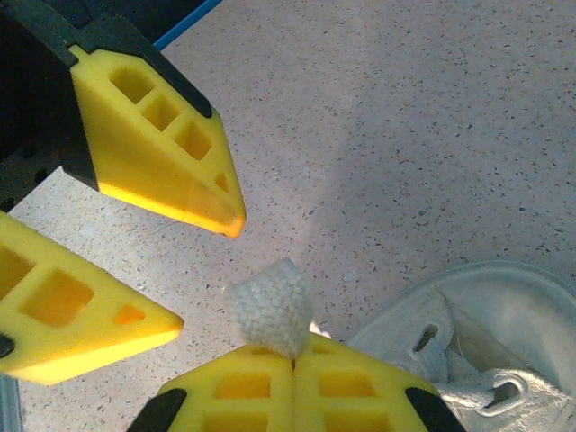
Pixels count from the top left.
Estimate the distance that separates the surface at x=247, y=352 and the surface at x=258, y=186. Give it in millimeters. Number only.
255
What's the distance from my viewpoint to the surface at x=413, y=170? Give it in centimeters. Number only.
27.6
